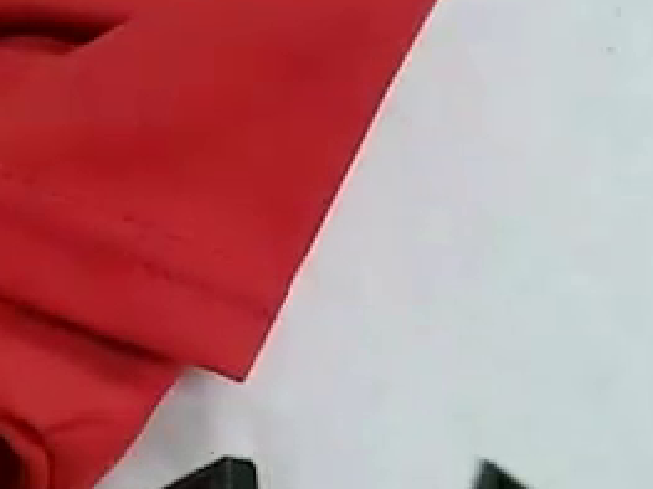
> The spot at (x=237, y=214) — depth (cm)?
15.9 cm
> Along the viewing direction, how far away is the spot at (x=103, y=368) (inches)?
6.0 in
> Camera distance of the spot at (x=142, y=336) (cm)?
15.0 cm
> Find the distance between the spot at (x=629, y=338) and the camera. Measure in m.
0.188 m
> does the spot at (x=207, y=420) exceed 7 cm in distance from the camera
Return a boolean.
True
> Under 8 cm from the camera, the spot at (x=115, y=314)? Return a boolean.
False
